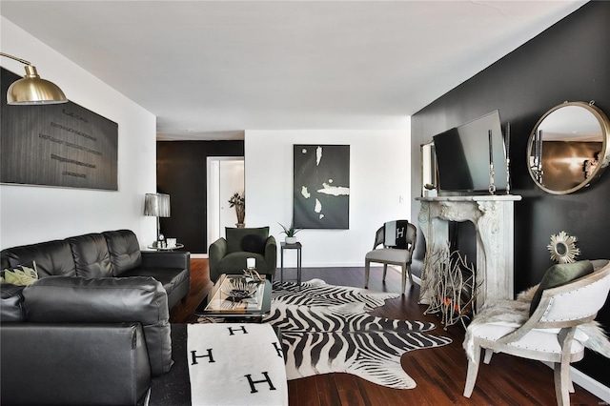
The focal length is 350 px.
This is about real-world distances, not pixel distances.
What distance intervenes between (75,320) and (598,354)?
117 inches

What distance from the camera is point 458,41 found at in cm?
287

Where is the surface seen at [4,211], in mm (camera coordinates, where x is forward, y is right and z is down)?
(2480, -2106, 57)

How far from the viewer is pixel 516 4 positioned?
2.32 m

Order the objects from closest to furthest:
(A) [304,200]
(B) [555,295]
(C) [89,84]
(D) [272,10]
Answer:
(B) [555,295] < (D) [272,10] < (C) [89,84] < (A) [304,200]

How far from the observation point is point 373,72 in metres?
3.56

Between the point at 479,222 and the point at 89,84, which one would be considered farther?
the point at 89,84

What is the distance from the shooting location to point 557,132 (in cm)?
258

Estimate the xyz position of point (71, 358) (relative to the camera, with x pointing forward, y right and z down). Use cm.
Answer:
(136, -89, 60)

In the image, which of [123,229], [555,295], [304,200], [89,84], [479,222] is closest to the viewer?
[555,295]

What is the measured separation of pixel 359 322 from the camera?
354cm

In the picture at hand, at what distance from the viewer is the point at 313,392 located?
228cm

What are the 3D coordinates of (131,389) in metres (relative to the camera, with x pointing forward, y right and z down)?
(1.36, -0.67, 0.71)

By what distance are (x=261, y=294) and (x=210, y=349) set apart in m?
1.41

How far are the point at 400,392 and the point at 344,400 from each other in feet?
1.28

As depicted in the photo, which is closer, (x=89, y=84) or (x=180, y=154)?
(x=89, y=84)

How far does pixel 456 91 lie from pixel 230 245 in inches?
142

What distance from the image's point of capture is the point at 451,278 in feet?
11.2

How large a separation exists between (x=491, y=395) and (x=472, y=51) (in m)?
2.69

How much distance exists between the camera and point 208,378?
5.07 feet

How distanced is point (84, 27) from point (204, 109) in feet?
7.81

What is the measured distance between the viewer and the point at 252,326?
2088 millimetres

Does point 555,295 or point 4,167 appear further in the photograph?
point 4,167
